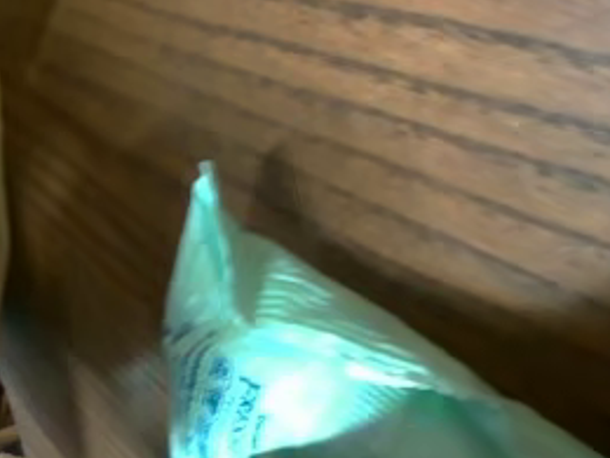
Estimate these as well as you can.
- the spot at (130,266) or the spot at (139,31) nearer camera: the spot at (139,31)
- front-most of the spot at (259,24), the spot at (97,196): the spot at (259,24)
- the spot at (425,196) range from camera: 10.2 centimeters
- depth to the spot at (465,210): 9.8 centimeters
- lens-to-spot at (489,196) distance: 9.5 centimeters
- distance the spot at (489,196) to the spot at (97,196): 9.1 centimeters
